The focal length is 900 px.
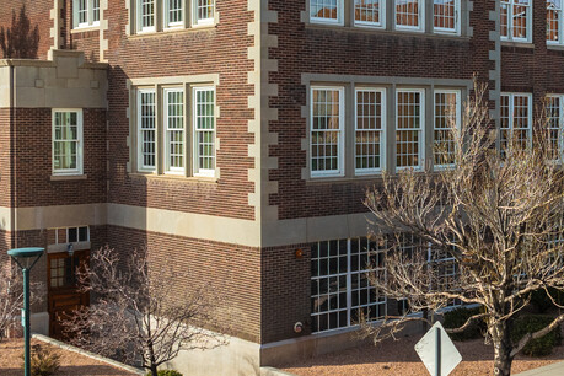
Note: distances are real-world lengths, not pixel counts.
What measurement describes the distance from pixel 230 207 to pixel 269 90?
3044mm

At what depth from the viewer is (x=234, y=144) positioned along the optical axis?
72.9 feet

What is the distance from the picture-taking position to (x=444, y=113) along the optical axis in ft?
80.4

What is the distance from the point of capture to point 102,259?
2270 cm

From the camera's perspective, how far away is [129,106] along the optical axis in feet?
86.1

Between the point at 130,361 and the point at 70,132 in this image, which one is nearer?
the point at 130,361

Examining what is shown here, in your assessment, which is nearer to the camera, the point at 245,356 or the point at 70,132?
the point at 245,356

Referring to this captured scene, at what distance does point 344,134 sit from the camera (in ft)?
74.7

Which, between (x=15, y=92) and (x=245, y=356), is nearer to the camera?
(x=245, y=356)

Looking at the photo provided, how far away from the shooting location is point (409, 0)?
77.9 feet

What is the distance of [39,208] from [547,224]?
1557 centimetres

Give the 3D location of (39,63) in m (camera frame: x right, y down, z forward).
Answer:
(-6.63, -3.50, 26.33)

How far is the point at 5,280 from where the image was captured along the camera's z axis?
23.3 meters

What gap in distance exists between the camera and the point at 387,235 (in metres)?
23.4

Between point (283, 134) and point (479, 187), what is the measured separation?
21.9ft

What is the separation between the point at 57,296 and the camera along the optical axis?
2706 cm

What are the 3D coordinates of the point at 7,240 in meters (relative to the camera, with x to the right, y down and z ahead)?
(-7.49, 1.41, 26.78)

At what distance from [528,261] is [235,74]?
9.81 metres

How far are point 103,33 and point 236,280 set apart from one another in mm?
9487

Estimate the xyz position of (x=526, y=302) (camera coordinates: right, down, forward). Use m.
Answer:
(4.30, 2.04, 15.59)

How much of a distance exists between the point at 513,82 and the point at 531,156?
1220 centimetres
